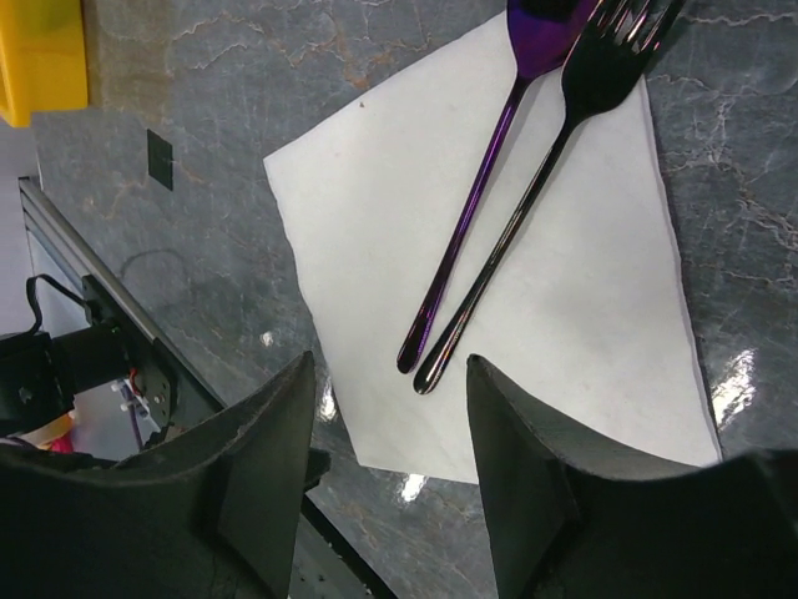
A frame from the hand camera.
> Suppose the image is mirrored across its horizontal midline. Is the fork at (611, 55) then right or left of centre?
right
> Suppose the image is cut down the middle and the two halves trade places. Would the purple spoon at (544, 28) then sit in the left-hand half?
yes
